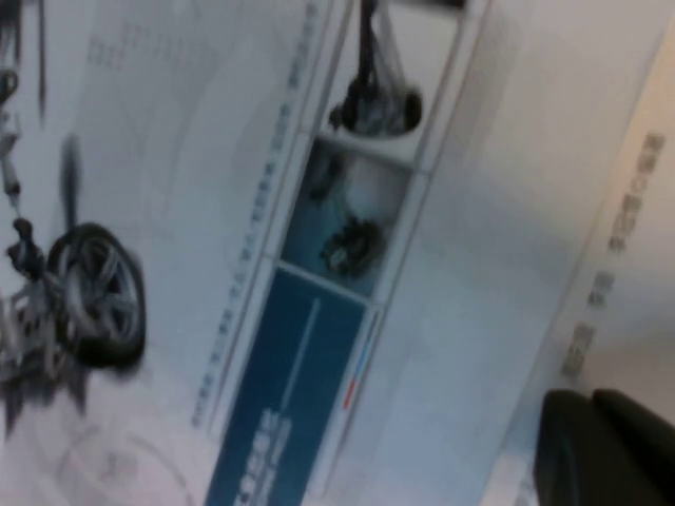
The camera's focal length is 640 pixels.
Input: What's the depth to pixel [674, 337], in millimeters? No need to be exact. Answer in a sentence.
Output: From the look of it, pixel [674, 337] is 120 mm from the camera.
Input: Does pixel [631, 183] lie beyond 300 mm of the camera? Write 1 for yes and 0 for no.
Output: 0
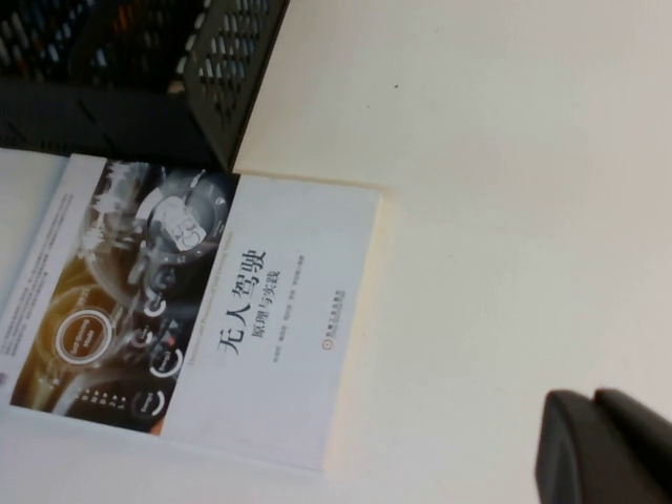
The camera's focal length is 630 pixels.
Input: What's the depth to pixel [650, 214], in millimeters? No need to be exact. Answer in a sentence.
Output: From the look of it, pixel [650, 214] is 421 mm from the camera.
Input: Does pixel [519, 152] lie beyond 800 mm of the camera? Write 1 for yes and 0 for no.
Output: 0
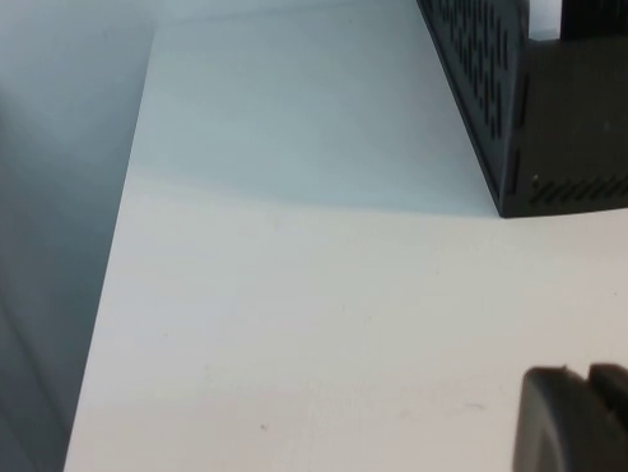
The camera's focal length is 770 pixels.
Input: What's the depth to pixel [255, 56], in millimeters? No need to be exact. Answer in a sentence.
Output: From the look of it, pixel [255, 56] is 545 mm from the camera.
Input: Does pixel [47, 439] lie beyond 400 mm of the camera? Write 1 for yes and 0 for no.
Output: 1
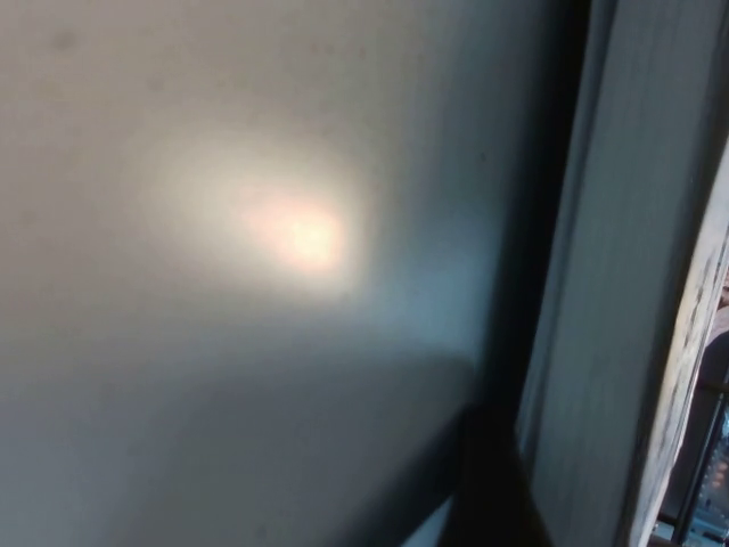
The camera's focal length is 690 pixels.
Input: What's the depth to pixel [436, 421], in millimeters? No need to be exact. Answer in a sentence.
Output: From the look of it, pixel [436, 421] is 101 mm from the camera.
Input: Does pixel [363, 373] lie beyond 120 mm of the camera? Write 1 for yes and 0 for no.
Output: 0
